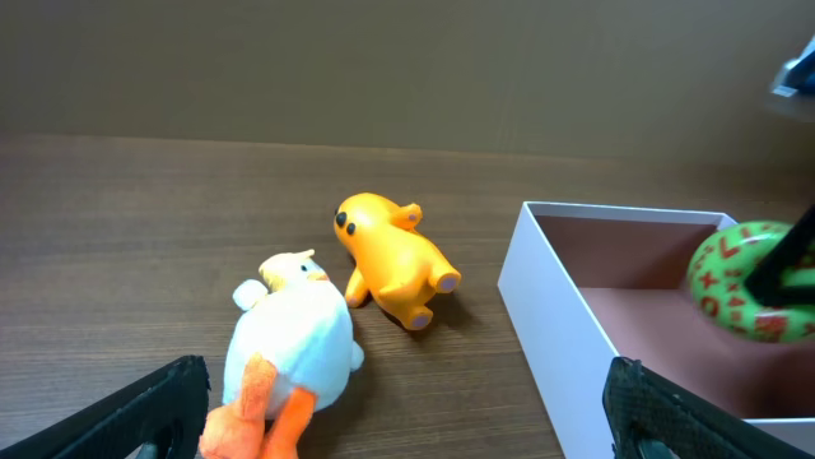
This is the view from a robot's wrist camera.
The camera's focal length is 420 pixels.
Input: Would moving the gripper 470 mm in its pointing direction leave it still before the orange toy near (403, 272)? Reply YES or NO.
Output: NO.
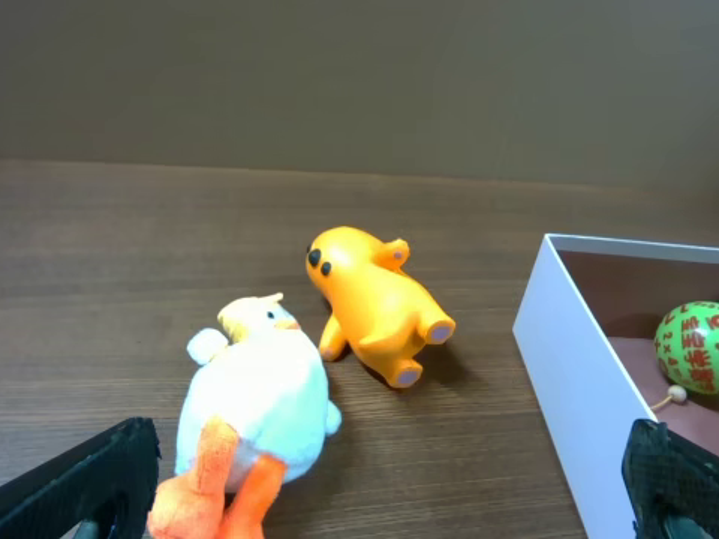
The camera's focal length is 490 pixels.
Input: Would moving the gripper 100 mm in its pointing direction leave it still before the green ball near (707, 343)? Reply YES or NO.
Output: YES.
